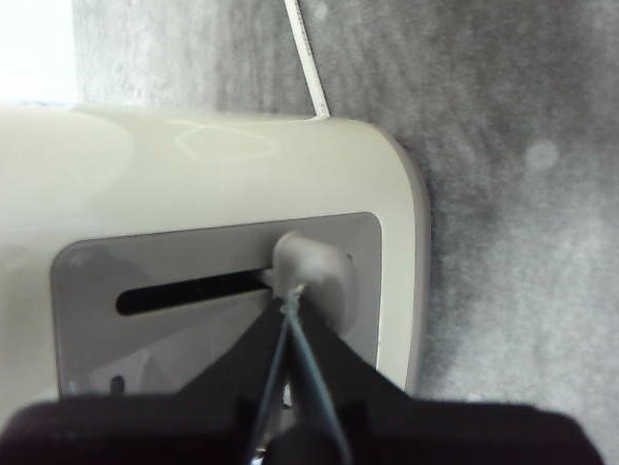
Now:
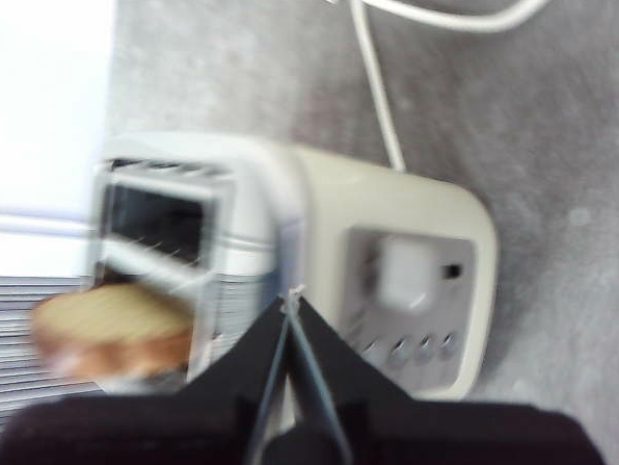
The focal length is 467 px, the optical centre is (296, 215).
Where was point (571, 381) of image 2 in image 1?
[539, 402]
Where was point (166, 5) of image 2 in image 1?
out of view
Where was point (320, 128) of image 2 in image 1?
[241, 61]
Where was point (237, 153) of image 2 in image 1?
out of view
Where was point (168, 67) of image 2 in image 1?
[112, 9]
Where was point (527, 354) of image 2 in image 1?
[480, 358]
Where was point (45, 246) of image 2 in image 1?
hidden
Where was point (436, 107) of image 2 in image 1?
[355, 10]
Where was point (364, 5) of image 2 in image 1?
out of view
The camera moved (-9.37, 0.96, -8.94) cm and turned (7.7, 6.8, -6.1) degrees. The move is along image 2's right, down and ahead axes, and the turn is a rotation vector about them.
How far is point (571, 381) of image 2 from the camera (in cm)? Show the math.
In image 1: (539, 402)
Lens distortion: small
Without the rotation = (539, 402) rotated by (-7.7, -6.8, 6.1) degrees = (462, 490)
Shift in x = 462 − 571 = -109 px
Pixels from centre = 462 − 296 = 166 px
Depth = (focal length × move right − pixels from centre × move ahead) / shift = (467 × (-9.37) − 166 × (-8.94)) / (-109) = (-4375.79 − (-1484.04)) / (-109) = -2891.75 / (-109) = 26.5 cm
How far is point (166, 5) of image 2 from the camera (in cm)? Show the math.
In image 1: out of view, so can't triangulate
Depth by eye ≈ 72.1 cm
